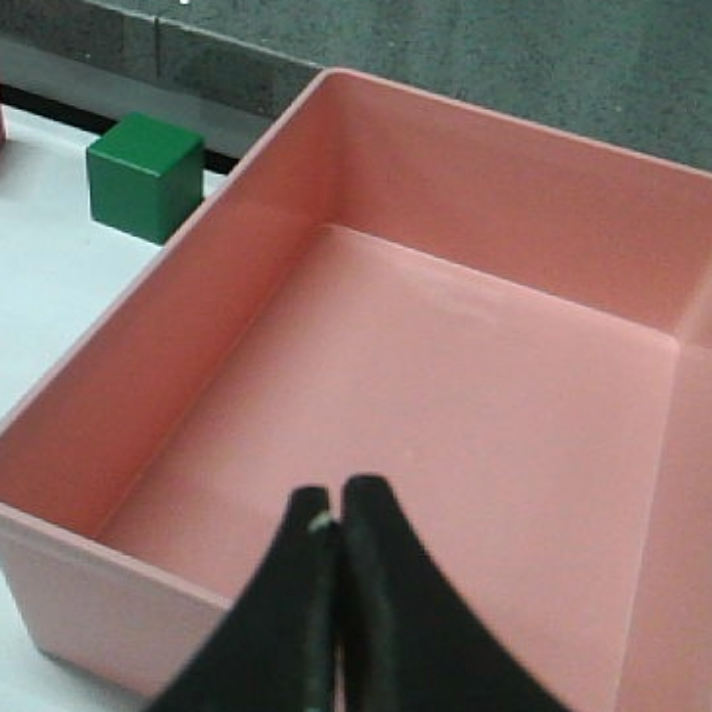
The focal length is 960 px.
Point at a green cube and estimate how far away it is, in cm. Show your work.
Location: (147, 163)
Edge pixels: (124, 229), (163, 122)
Size in pixels = √((163 - 124)² + (229 - 122)²) = 114 px
Physical size ≈ 6.5 cm
Depth = focal length · physical size / size in pixels = 960 · 6.5 / 114 = 54.7 cm
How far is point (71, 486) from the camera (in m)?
0.369
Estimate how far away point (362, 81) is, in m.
0.517
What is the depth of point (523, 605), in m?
0.400
